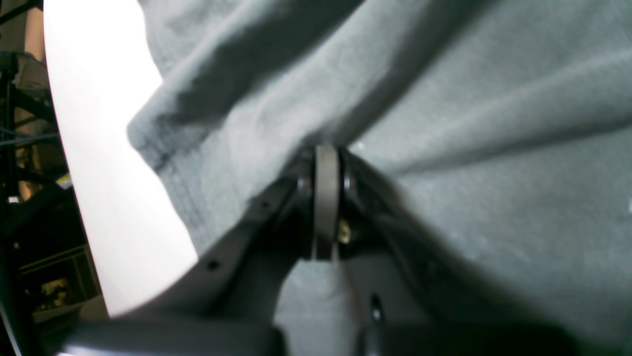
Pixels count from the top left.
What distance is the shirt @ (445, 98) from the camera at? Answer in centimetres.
Close to 10 centimetres.

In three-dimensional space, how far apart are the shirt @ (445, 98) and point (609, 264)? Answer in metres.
I'd say 0.08 metres.

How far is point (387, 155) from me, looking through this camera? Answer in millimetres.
The camera is 111 millimetres from point (387, 155).

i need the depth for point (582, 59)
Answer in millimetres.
Its depth is about 82 millimetres.

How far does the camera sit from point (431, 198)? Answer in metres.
Depth: 0.11 metres.

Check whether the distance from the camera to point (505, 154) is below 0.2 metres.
Yes

